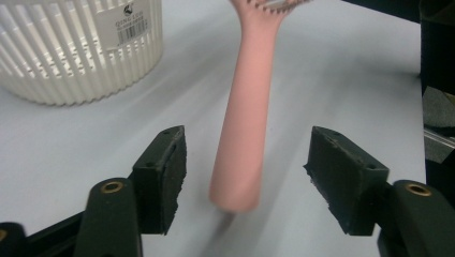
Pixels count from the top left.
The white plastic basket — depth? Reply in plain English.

Around 0.154 m.

